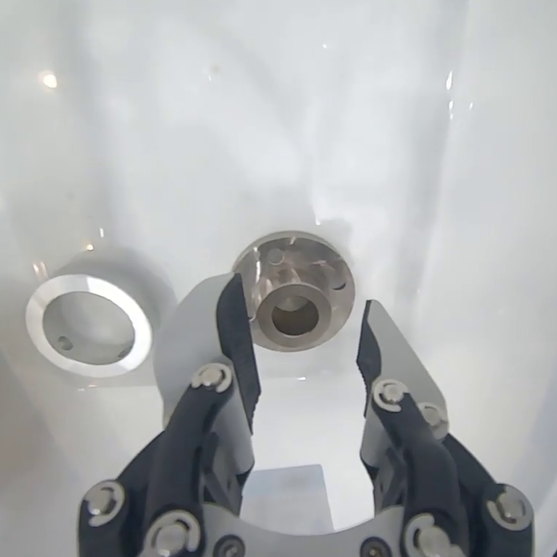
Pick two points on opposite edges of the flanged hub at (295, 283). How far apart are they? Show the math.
Actual size ≈ 4.9 cm
Edges: (280, 232), (314, 346)
Size in pixels = sqrt((314 - 280)^2 + (346 - 232)^2) = 119 px
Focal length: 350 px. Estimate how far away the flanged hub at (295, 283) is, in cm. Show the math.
Distance = focal length * actual size / size in pixels = 350 * 4.9 / 119 = 14.4 cm
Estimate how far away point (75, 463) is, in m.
0.19
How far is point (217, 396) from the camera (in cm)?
8.9
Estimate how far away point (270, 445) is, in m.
0.20
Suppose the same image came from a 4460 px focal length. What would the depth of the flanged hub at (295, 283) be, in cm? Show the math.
Distance = focal length * actual size / size in pixels = 4460 * 4.9 / 119 = 183.6 cm
